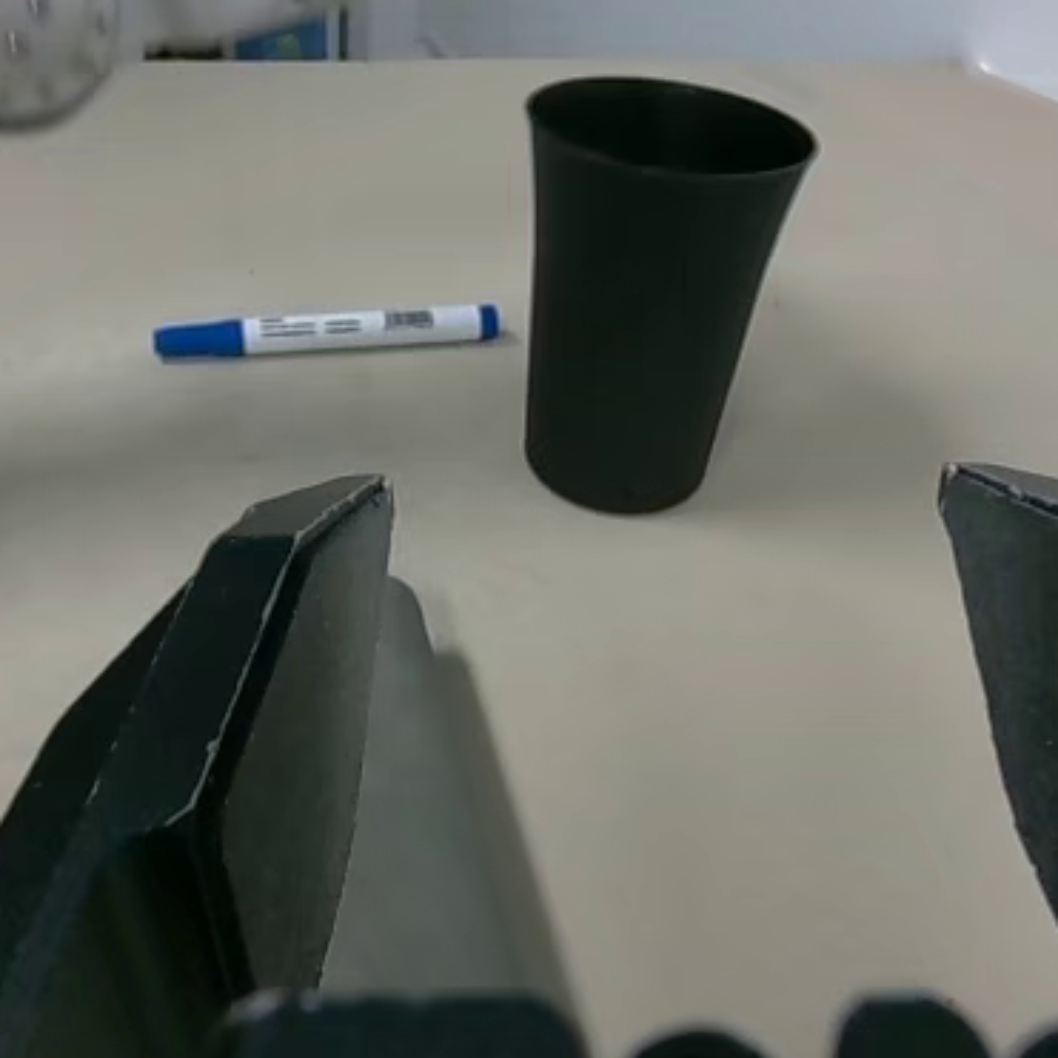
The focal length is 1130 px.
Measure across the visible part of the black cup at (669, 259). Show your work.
Physical span ≈ 12.8 cm
Edges: (668, 506), (671, 84)
Apparent span = √((671 − 668)² + (506 − 84)²) = 422 px
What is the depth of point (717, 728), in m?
0.271
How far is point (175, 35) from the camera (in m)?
0.276
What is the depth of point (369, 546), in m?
0.095
